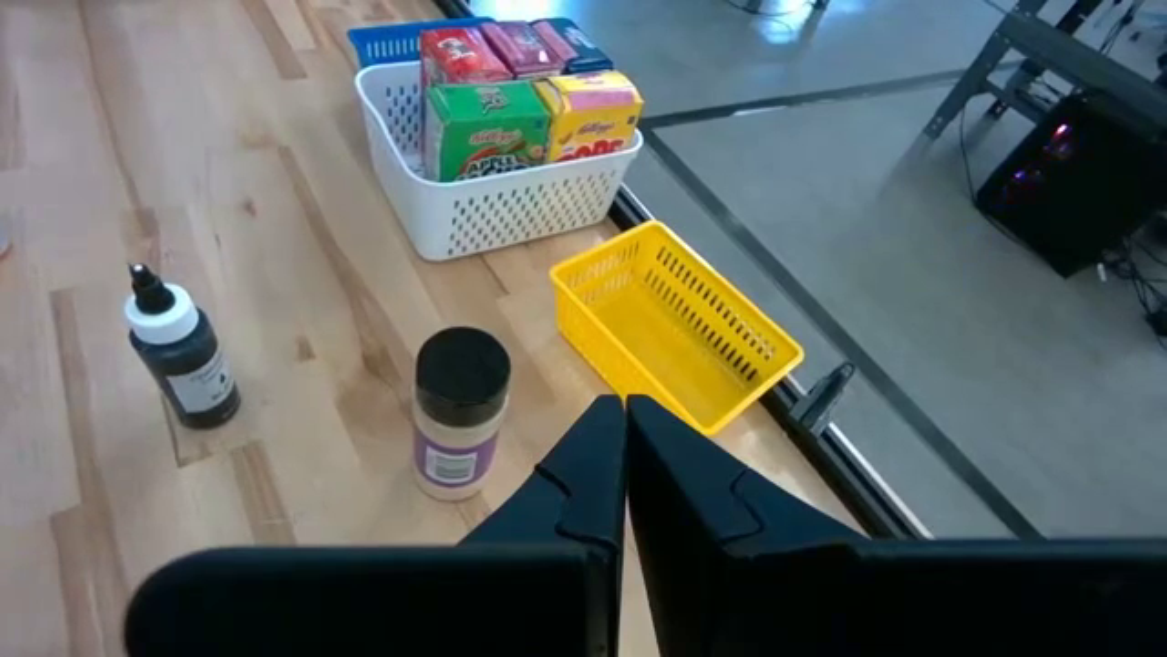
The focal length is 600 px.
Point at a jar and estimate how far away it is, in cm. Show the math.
Location: (464, 362)
Edges: (412, 409), (503, 418)
Size in the image = √((503 - 412)² + (418 - 409)²) = 91 px
True size ≈ 4.4 cm
Distance = focal length · true size / size in the image = 600 · 4.4 / 91 = 29.0 cm
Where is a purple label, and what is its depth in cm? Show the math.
Location: (451, 468)
Edges: (415, 457), (491, 460)
Size in the image = √((491 - 415)² + (460 - 457)²) = 76 px
True size ≈ 4.1 cm
Distance = focal length · true size / size in the image = 600 · 4.1 / 76 = 32.4 cm
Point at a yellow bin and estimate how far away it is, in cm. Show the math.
Location: (682, 345)
Edges: (580, 254), (748, 404)
Size in the image = √((748 - 580)² + (404 - 254)²) = 225 px
True size ≈ 16.1 cm
Distance = focal length · true size / size in the image = 600 · 16.1 / 225 = 42.9 cm
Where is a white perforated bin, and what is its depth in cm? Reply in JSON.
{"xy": [476, 216], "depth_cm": 42.5}
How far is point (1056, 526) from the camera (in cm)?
147.0
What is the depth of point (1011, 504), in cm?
147.8
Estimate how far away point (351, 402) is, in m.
0.374
